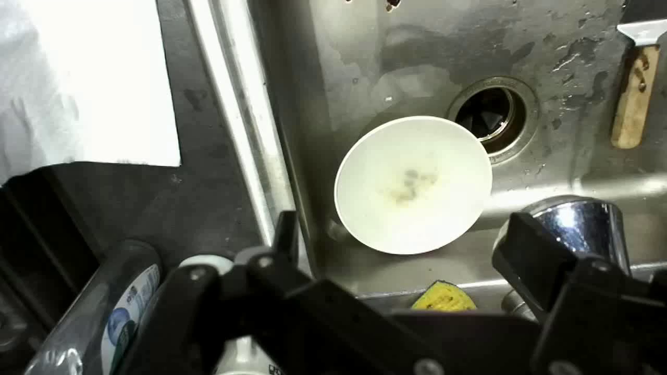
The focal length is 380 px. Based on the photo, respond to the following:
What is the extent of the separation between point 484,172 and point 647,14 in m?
0.23

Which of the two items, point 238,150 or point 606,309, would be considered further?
point 238,150

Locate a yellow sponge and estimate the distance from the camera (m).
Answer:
(444, 298), 0.408 m

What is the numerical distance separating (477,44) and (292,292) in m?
0.41

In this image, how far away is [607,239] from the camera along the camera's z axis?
0.17 m

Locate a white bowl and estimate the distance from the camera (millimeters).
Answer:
(414,182), 472 millimeters

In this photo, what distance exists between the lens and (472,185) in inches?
17.38

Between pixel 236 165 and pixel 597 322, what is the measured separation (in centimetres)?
30.4

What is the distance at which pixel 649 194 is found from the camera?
50.0cm

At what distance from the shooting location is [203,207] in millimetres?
369

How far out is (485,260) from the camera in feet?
1.51

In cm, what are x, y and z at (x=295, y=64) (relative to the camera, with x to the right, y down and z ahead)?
(-4.3, -13.6, 42.2)

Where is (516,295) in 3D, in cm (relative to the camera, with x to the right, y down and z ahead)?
(20.4, 12.2, 42.9)

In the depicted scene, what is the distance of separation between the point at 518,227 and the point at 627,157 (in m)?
0.46

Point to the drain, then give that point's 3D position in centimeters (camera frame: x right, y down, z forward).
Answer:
(495,117), at (21.5, -9.3, 51.0)

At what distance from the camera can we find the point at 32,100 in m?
0.31

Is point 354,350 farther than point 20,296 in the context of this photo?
No

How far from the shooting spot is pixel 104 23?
288 millimetres

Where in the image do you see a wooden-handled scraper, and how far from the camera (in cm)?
(635, 96), 43.2 cm

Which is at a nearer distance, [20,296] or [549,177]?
[20,296]

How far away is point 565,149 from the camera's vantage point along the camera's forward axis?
0.49 m
